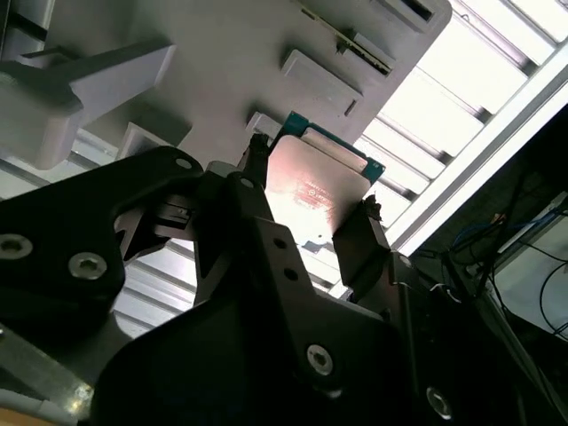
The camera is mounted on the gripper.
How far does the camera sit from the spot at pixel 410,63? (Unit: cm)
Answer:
23.3 cm
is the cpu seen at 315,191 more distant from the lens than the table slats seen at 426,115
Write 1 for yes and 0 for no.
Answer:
0
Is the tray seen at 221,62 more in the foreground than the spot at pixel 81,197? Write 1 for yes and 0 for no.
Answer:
0
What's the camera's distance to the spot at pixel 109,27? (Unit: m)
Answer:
0.230 m
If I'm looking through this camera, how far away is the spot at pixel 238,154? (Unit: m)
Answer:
0.272 m
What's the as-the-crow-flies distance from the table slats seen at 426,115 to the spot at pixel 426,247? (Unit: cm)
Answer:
118.9 cm
